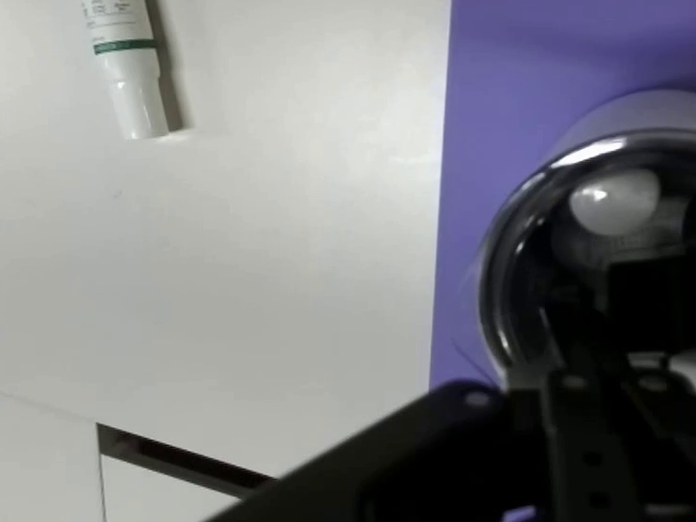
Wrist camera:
[INFO] less depth (the lid located at (693, 234) vs the spot at pixel (134, 359)): the lid located at (693, 234)
[INFO] the spot at pixel (400, 252) vs the spot at pixel (191, 454) nearer: the spot at pixel (400, 252)
[INFO] distance from the spot at pixel (406, 276) to the lid located at (693, 234): 14 cm
